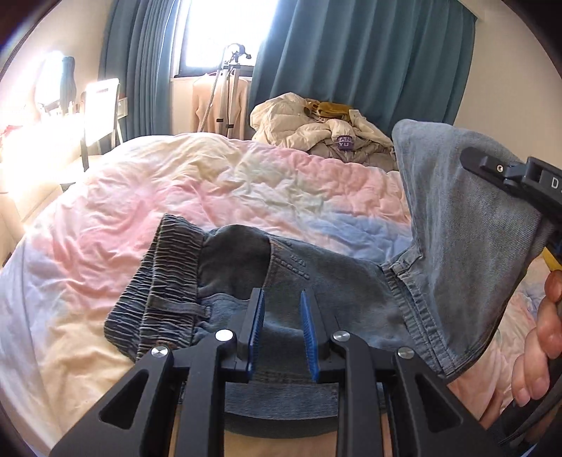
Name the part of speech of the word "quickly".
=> Adverb
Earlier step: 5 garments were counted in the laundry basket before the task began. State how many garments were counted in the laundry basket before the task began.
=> 5 garments
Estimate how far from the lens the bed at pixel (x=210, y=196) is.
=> approximately 40.7 centimeters
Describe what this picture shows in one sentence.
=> Robotic grippers are handling a dark denim garment on a bed with a pastel multicoloured cover, with blue curtains and a bright window in the background.
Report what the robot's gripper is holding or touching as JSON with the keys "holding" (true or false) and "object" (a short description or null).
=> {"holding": true, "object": "dark blue-grey denim garment"}
